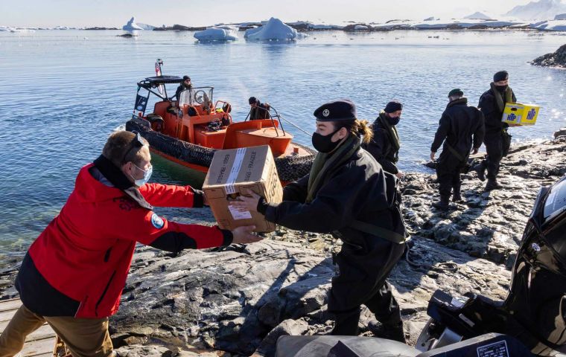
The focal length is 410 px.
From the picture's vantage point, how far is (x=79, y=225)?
7.82 feet

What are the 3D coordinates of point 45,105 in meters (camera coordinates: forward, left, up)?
(25.16, 14.59, 4.51)

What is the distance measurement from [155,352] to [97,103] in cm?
2586

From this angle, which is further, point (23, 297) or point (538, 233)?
point (23, 297)

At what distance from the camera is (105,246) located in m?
2.47

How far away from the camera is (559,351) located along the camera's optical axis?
2.07m

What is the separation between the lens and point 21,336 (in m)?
2.80

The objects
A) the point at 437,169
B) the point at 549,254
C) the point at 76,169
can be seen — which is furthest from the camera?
the point at 76,169

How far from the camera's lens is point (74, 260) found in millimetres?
2443

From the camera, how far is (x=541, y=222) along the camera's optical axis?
2143 millimetres

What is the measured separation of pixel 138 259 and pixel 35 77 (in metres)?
37.6

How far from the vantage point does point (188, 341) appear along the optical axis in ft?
11.5

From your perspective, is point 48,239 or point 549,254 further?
point 48,239

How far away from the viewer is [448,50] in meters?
61.8

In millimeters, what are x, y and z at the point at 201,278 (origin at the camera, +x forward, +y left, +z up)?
(4250, 848, -1041)

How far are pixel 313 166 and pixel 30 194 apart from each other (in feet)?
39.0

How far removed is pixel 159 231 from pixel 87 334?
0.85m

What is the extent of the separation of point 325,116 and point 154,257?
4195 mm

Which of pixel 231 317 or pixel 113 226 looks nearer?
pixel 113 226

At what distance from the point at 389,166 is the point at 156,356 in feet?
11.9

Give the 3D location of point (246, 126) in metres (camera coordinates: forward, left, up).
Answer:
(10.87, 0.98, 1.40)

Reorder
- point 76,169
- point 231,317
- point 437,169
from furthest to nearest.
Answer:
1. point 76,169
2. point 437,169
3. point 231,317

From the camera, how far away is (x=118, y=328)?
3.66m
